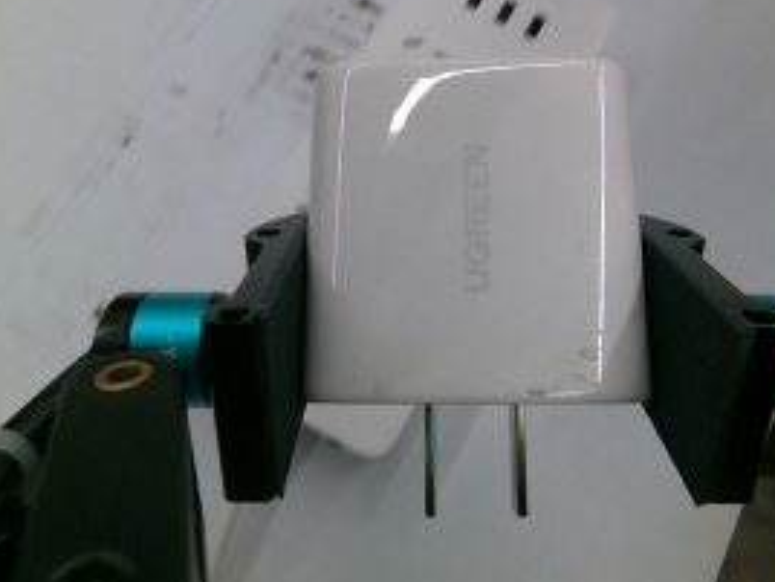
Prompt: A list sorted from nearest to farthest from the camera puts the white charger before the power strip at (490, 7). Is that order correct or wrong?
Response: correct

Prompt: If pixel rows were numbered from the bottom of the photo upward, which of the white charger or the power strip would sit on a lower-numbered row?
Response: the white charger

Prompt: If the items were numbered upward starting from the bottom of the picture, which of the white charger or the power strip gets the larger number?
Response: the power strip

